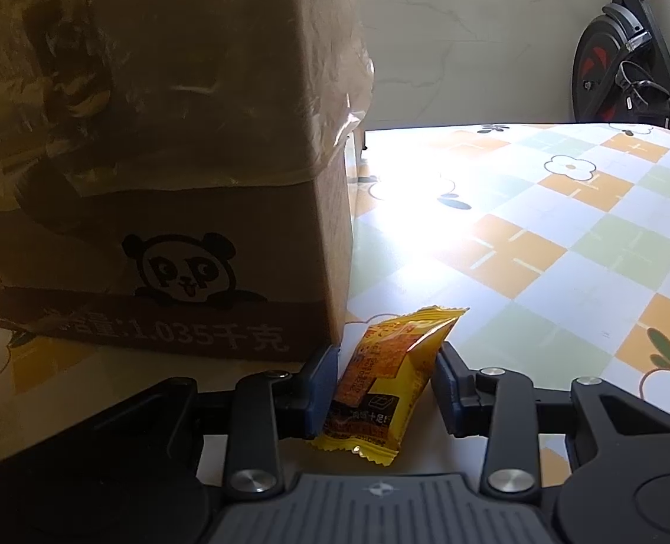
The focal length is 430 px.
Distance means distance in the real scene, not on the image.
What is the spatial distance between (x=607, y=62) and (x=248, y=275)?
1243mm

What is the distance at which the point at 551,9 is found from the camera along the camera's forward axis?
114.0 centimetres

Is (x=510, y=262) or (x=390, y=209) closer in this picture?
(x=510, y=262)

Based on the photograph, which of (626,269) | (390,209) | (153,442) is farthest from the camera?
(390,209)

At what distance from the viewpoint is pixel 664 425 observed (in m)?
0.06

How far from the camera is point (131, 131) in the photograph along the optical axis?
115 mm

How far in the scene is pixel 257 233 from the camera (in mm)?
138

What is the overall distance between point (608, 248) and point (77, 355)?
0.29 meters

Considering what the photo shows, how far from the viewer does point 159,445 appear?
0.218 feet

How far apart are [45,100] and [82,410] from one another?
13.1cm

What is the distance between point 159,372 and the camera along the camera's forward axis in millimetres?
183

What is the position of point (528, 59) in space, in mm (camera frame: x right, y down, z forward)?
(647, -726, 1270)

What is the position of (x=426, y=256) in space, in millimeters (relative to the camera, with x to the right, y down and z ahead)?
(47, -8, 223)

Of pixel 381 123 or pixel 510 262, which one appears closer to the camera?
pixel 510 262

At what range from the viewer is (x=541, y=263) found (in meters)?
0.21

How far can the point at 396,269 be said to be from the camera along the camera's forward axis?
8.60 inches

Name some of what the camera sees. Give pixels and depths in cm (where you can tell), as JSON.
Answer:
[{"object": "exercise bike", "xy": [620, 55]}, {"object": "yellow snack packet", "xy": [378, 379], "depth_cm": 12.1}]

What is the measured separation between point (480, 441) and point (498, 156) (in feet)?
0.76
